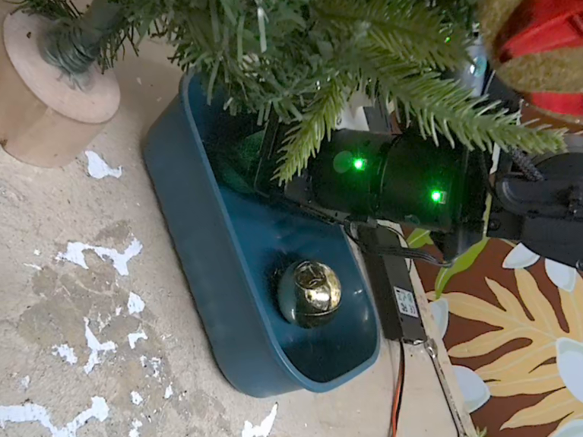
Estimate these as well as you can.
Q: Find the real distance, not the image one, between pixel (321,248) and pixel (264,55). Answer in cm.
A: Approx. 30.2 cm.
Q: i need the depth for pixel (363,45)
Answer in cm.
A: Approx. 19.0 cm.
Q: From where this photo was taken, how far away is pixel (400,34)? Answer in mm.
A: Approx. 189 mm.
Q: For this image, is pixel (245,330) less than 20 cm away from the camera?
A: No.
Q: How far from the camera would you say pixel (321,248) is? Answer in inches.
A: Approx. 18.7 in.
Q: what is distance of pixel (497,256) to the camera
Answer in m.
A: Approx. 0.798 m.
